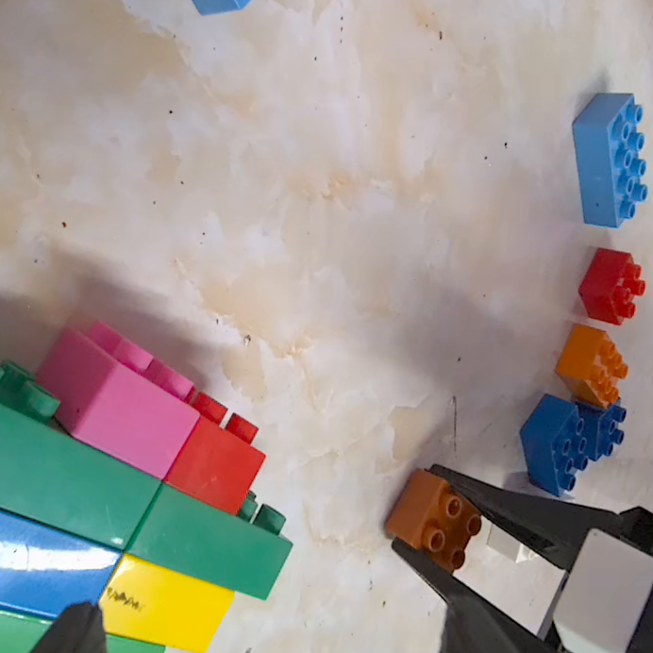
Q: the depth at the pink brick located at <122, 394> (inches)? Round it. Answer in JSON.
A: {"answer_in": 6}
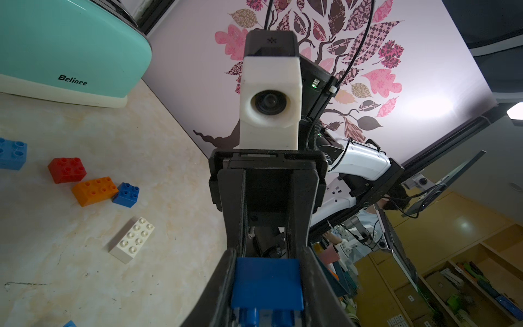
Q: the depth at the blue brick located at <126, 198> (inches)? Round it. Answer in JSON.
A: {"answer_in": 13}
